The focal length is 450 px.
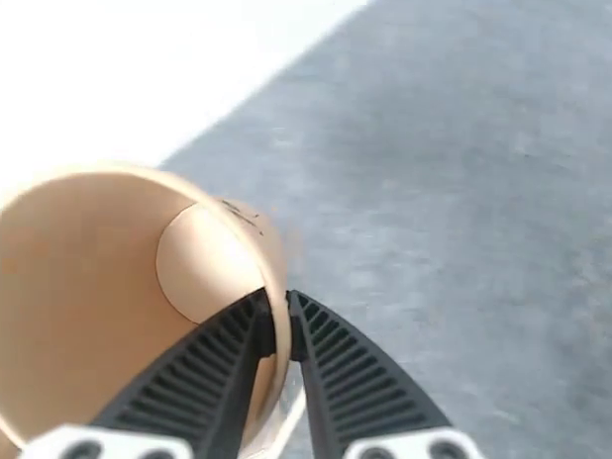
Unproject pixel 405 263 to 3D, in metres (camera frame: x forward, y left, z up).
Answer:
(0.321, -0.072, -0.025)

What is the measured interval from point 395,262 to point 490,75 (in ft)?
0.525

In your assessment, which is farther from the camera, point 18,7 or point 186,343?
point 18,7

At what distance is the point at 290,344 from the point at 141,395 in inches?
1.65

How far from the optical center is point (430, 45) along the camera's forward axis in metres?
0.363

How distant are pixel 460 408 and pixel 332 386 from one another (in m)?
0.228

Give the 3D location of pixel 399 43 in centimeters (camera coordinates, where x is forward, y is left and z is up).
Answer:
(37.5, -7.9, 15.7)

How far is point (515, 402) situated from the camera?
273 mm

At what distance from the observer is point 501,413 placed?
0.274 m

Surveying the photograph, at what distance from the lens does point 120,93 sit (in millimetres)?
374

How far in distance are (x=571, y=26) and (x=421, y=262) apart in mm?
207

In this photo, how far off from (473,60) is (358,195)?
13.7 cm

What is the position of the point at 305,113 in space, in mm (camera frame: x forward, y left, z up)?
(391, 0, 102)

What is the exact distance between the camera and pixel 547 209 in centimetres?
29.6

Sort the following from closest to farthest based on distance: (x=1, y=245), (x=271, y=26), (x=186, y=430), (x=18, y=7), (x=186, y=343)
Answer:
(x=186, y=430)
(x=186, y=343)
(x=1, y=245)
(x=18, y=7)
(x=271, y=26)

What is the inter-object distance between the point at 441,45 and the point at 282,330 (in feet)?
1.050

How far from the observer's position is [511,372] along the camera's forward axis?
10.94 inches

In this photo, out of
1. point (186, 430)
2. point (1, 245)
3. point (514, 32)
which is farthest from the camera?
point (514, 32)

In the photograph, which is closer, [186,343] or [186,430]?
[186,430]

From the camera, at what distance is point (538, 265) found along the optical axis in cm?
28.9

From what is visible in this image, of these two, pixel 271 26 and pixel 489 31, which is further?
pixel 271 26

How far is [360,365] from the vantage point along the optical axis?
0.316 ft

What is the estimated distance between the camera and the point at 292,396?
0.321 m
